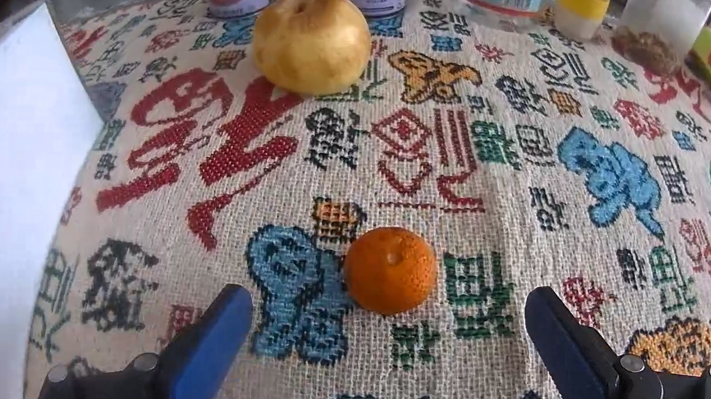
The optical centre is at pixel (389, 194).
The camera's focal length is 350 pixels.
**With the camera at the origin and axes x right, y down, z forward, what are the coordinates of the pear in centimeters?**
[-3.5, -7.1, 15.5]

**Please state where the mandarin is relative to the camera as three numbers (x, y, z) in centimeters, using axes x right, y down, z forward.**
[0.1, 2.6, 11.2]

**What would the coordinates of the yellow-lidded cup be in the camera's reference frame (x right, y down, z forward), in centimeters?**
[16.7, -15.4, 23.9]

